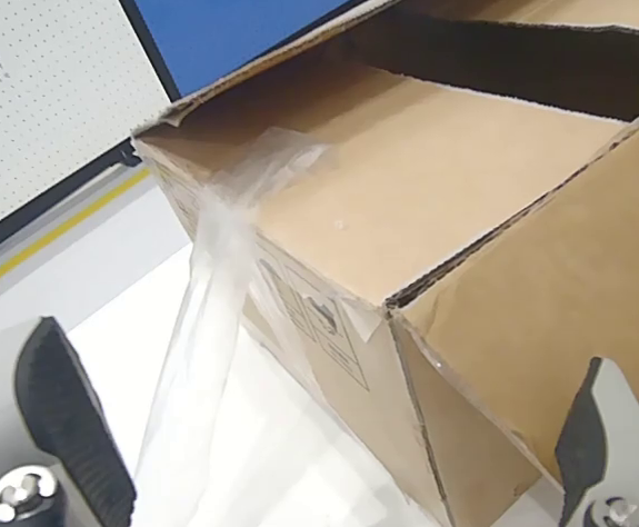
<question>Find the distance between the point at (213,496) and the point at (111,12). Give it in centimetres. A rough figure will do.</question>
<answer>238 centimetres</answer>
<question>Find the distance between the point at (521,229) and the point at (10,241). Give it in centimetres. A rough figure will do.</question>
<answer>251 centimetres</answer>
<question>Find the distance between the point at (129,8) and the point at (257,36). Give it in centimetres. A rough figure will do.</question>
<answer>64 centimetres</answer>
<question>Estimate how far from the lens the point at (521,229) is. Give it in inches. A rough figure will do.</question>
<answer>6 inches</answer>
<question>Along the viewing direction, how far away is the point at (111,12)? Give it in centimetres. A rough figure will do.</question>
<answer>224 centimetres</answer>
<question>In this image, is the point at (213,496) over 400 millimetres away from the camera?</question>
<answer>no</answer>
